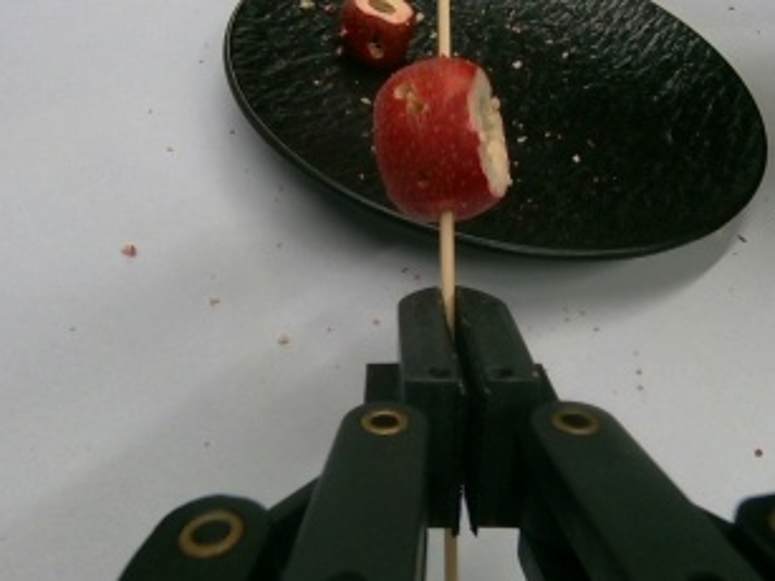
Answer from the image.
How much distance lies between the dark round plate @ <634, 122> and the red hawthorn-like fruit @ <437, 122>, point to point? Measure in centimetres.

17.0

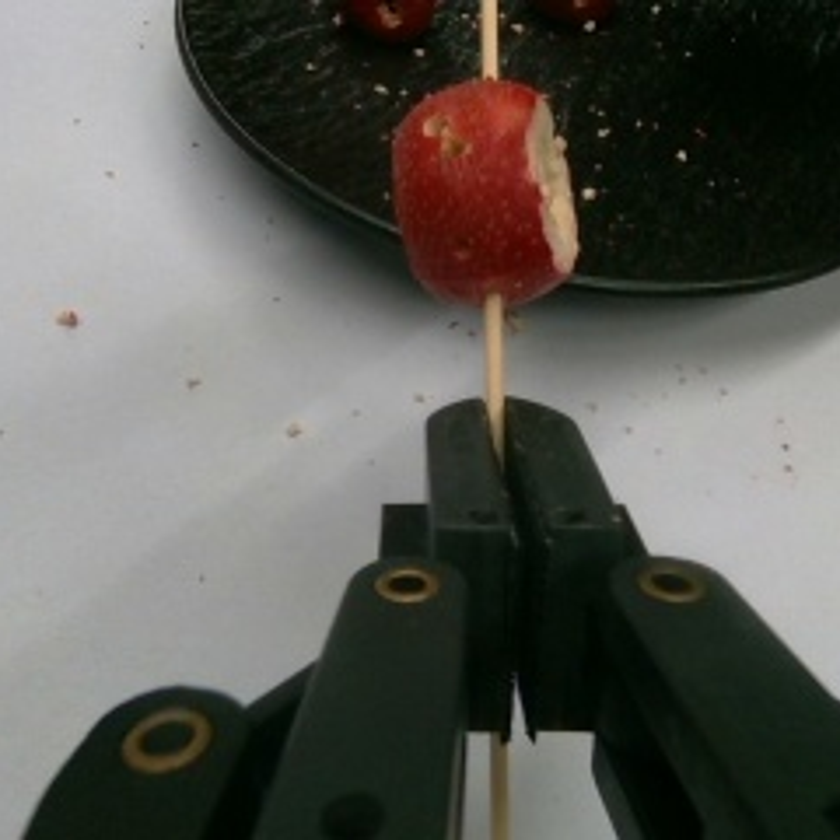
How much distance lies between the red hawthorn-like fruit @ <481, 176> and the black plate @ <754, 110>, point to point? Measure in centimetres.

16.3

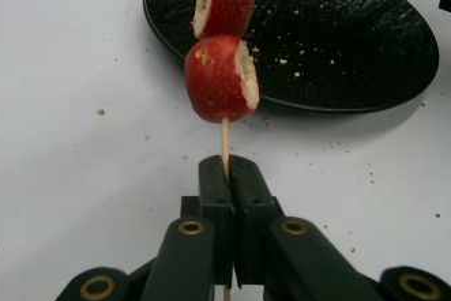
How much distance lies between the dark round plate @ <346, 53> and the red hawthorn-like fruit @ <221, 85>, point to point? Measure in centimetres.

17.0

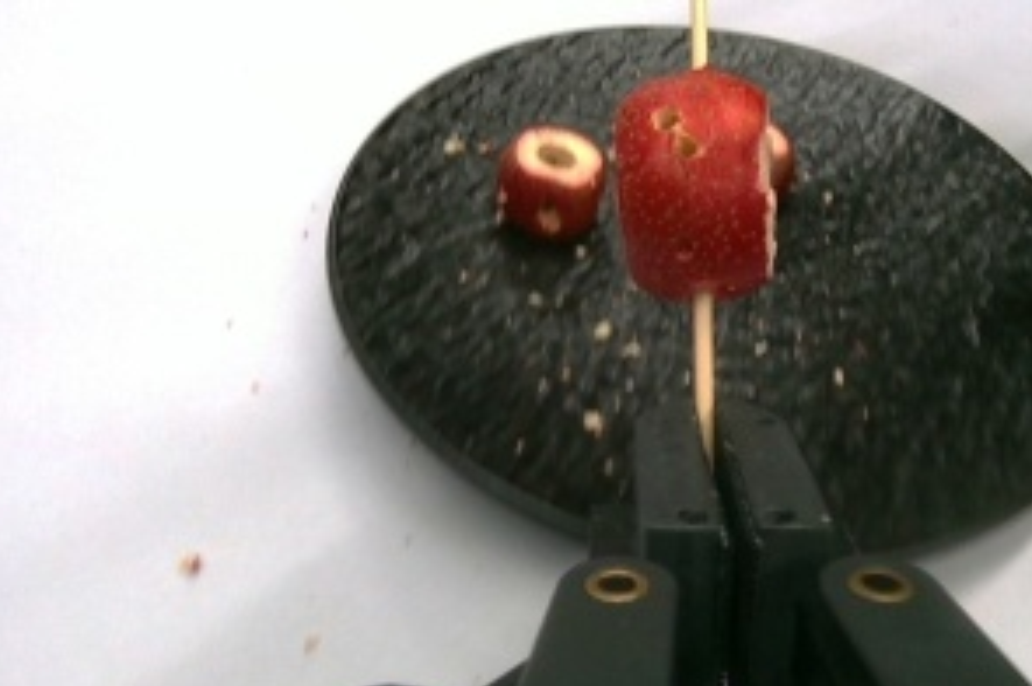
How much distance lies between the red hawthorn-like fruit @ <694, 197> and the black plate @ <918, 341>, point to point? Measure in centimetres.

13.5

